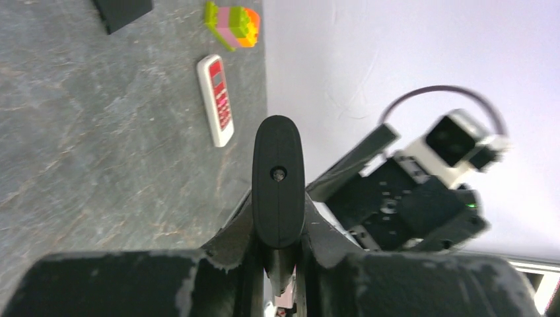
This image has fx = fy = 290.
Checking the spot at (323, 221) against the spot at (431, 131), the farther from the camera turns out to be the spot at (431, 131).
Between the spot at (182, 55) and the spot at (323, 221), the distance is 12.6 in.
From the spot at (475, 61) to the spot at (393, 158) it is 21.2 in.
